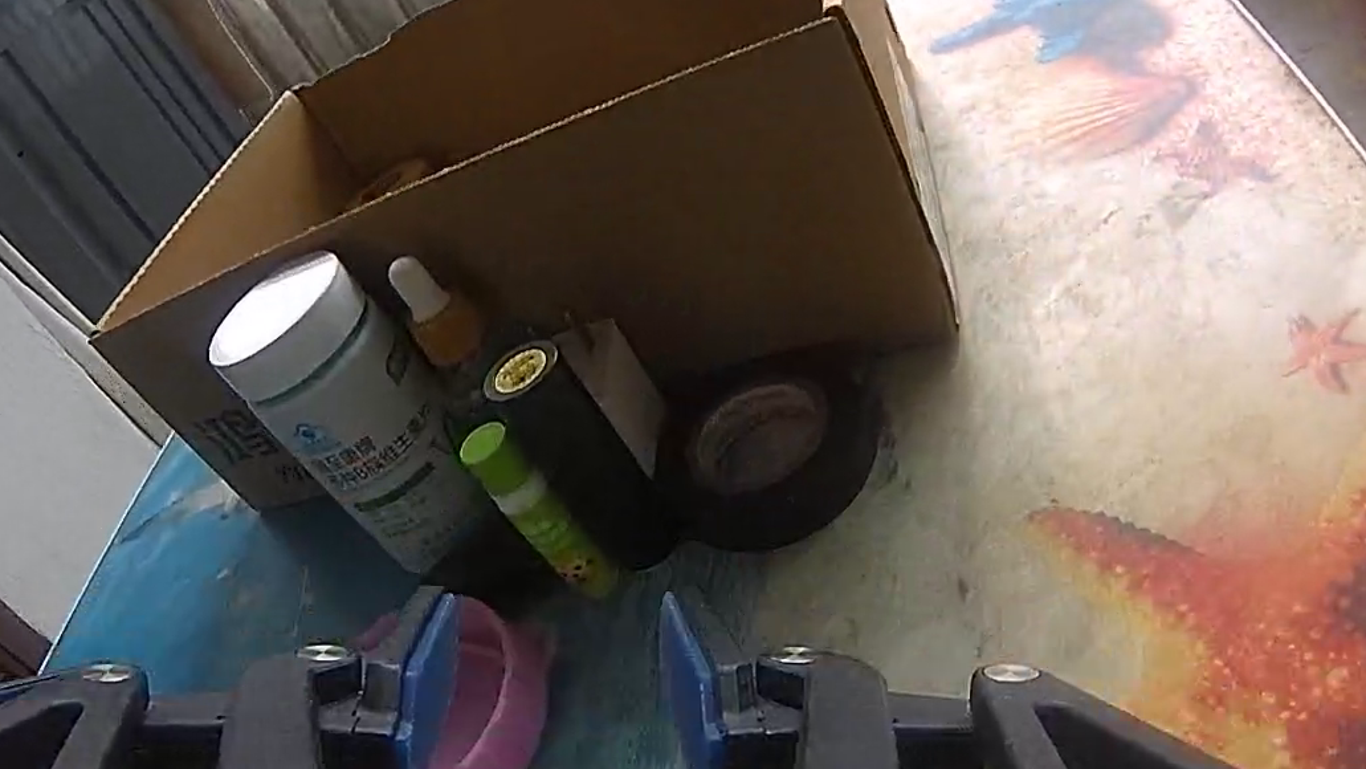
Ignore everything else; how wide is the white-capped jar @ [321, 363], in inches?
2.0
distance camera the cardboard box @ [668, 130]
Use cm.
26.1
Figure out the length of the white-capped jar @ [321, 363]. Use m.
0.109
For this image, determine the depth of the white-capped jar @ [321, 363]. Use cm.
29.7
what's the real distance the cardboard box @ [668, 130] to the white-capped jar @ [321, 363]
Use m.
0.124
